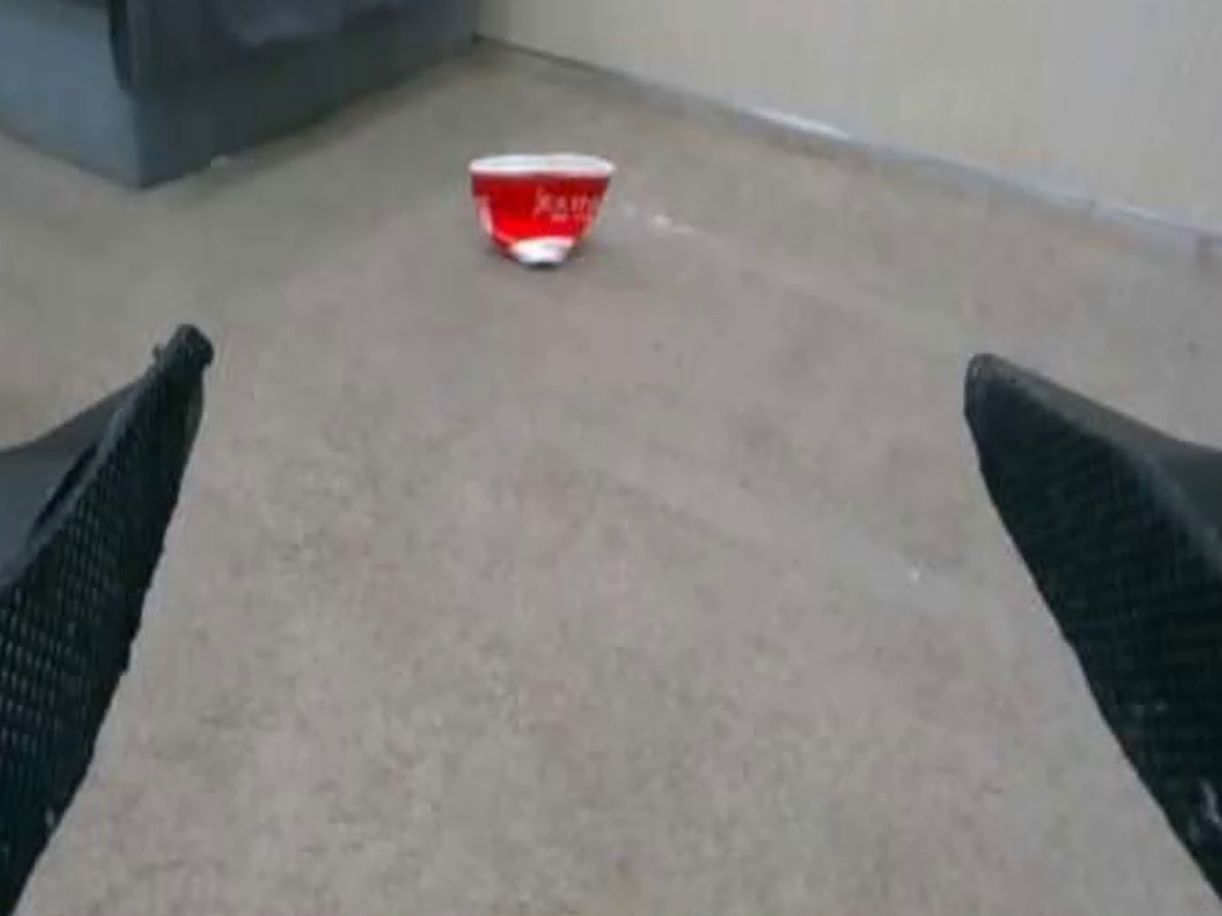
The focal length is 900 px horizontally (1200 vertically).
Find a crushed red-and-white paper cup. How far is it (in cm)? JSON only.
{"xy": [539, 202], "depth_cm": 97.6}
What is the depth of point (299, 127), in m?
1.25
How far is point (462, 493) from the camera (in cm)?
69.6
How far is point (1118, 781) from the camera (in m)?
0.53
